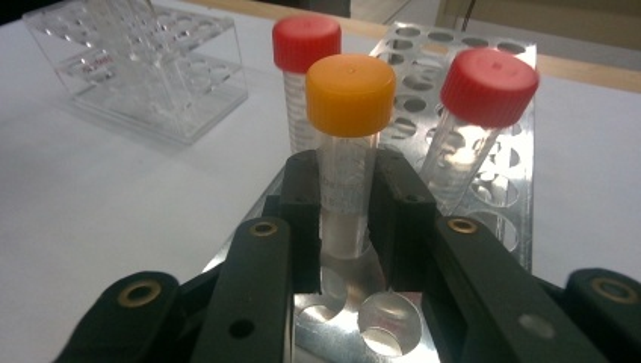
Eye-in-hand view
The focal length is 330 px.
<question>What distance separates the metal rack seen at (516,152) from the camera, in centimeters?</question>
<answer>14.9</answer>
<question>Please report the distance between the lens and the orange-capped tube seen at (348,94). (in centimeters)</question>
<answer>6.2</answer>
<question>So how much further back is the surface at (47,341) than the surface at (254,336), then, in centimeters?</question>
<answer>11.7</answer>
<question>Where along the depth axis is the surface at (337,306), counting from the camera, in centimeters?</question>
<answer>10.2</answer>
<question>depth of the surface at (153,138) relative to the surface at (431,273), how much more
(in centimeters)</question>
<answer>19.8</answer>
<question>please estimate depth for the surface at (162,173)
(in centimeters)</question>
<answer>24.7</answer>
